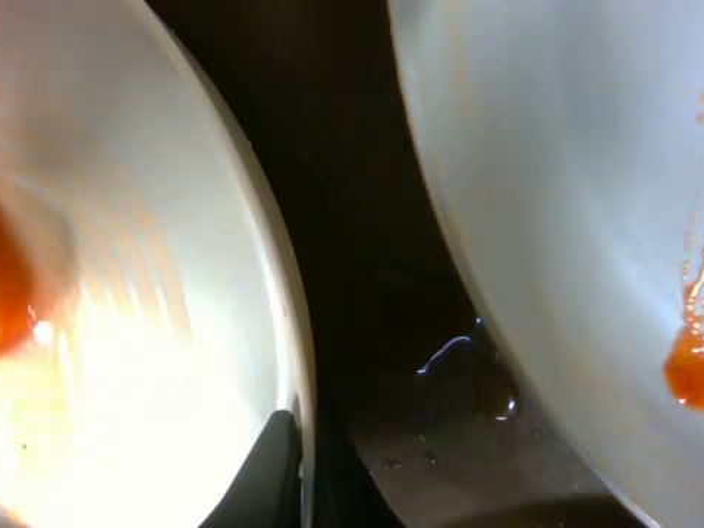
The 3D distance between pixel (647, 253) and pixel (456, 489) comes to 5.5 cm.
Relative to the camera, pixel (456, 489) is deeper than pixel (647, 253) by 2.1 cm.
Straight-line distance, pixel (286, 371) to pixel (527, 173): 5.6 cm.
